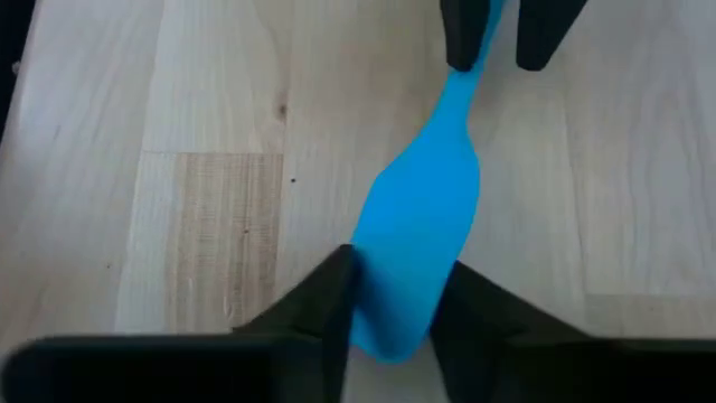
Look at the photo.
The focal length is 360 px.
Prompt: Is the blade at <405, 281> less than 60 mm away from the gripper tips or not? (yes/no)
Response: yes

